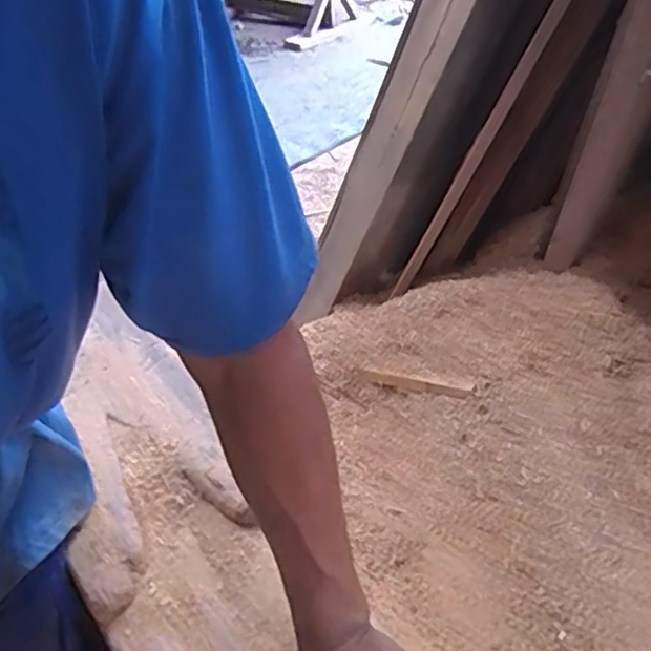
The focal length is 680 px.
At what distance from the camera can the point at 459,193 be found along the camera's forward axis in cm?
123.7

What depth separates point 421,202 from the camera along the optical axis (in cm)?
132.5

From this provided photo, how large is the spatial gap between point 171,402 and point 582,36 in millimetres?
825

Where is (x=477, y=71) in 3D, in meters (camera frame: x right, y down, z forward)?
(0.266, -0.445, 1.199)

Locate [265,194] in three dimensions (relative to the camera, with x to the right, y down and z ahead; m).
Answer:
(-0.031, -0.068, 0.355)

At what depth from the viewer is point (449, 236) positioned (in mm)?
1276

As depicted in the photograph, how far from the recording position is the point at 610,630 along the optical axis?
67.3 cm

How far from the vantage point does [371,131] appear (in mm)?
1208

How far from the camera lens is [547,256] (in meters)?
1.10

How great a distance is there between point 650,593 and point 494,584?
159 millimetres

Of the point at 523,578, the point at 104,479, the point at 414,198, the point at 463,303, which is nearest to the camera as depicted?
the point at 104,479

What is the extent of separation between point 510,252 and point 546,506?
0.51 m

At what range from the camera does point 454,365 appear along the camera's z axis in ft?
3.35

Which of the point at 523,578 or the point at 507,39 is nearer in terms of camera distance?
the point at 523,578

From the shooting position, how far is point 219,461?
628mm

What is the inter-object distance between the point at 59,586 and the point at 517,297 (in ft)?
2.50

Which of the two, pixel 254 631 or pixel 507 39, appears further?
pixel 507 39

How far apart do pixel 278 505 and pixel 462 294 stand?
70.7cm

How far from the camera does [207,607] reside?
56.1cm

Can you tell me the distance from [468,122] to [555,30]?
0.713 feet

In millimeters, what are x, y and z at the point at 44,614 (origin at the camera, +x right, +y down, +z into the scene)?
(-229, 236, 557)

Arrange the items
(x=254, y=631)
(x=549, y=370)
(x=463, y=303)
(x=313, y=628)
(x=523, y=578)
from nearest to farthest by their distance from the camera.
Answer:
(x=313, y=628) → (x=254, y=631) → (x=523, y=578) → (x=549, y=370) → (x=463, y=303)
